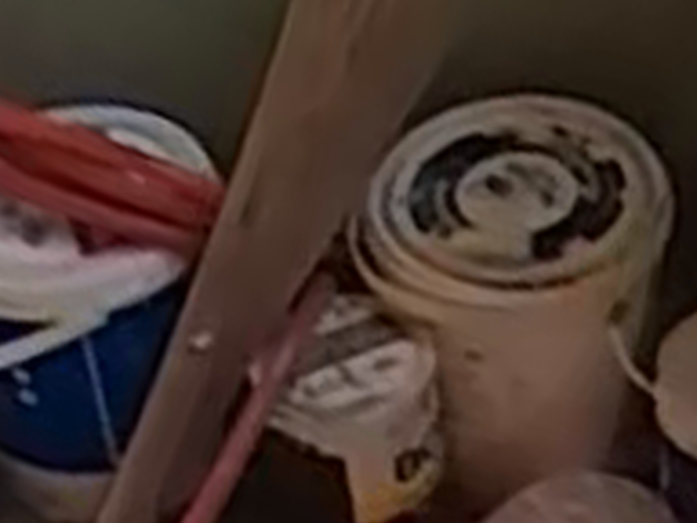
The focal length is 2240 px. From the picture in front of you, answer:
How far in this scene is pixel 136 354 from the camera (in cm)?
131.7

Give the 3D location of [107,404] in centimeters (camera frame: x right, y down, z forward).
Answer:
(-14.4, 8.6, 133.9)

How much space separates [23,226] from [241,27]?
1.012ft

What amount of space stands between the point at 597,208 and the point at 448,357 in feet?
0.40

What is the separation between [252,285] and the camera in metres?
1.29

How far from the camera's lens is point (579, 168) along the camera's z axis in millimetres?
1310

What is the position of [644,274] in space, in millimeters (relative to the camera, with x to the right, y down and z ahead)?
(165, 7, 1249)

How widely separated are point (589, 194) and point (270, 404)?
0.22 meters

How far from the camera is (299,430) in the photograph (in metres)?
1.25

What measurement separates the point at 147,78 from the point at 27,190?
0.34m

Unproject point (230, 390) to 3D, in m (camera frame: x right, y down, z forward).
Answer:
(-0.067, 0.073, 1.264)

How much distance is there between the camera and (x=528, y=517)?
1223 mm

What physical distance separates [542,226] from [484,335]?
0.07 meters

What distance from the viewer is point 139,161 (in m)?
1.28

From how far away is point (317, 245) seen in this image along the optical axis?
1304mm

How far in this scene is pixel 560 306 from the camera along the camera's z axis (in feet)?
4.08

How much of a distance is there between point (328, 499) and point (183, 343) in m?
0.12

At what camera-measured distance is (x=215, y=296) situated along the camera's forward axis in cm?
122.7
